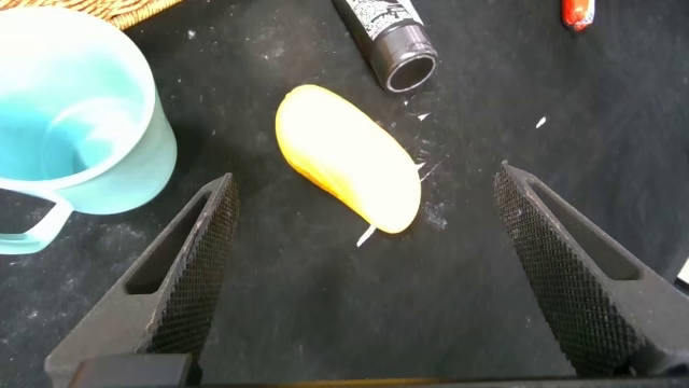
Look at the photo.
Would you mind estimating how wide the yellow mango at pixel (338, 149) is? Roughly is fine. Answer in a sentence.
Answer:
The estimated width of the yellow mango at pixel (338, 149) is 55mm.
What is the depth value of the yellow mango at pixel (338, 149)? Roughly is fine. Tell me briefly.
Answer:
The yellow mango at pixel (338, 149) sits 222mm from the camera.
Work out which of the teal mug at pixel (89, 146) and the black tube at pixel (383, 23) is closer to the camera. Answer in a sentence.
Answer:
Comparing the teal mug at pixel (89, 146) and the black tube at pixel (383, 23), the smaller distance from the camera belongs to the teal mug.
Could you tell me how long the yellow mango at pixel (338, 149) is in the real world? Roughly is fine. Answer in a sentence.
Answer:
Measured end to end, the yellow mango at pixel (338, 149) is approximately 115mm.
